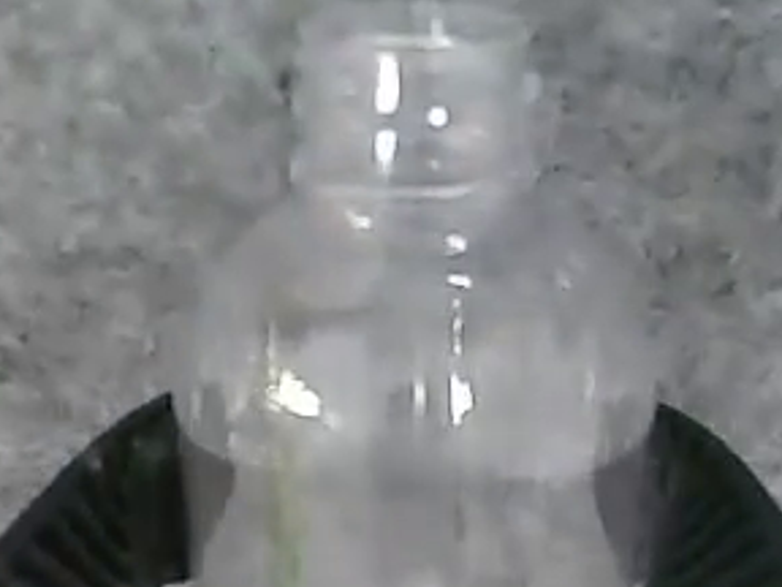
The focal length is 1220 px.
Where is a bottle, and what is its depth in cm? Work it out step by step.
Position in the image: (416, 400)
Edge pixels: (183, 445), (642, 445)
Span in the image = 642 - 183 = 459 px
True span ≈ 4.7 cm
Depth = focal length × true span / span in the image = 1220 × 4.7 / 459 = 12.5 cm
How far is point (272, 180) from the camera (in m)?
0.121
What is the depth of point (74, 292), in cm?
12.8
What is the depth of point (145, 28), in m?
0.118
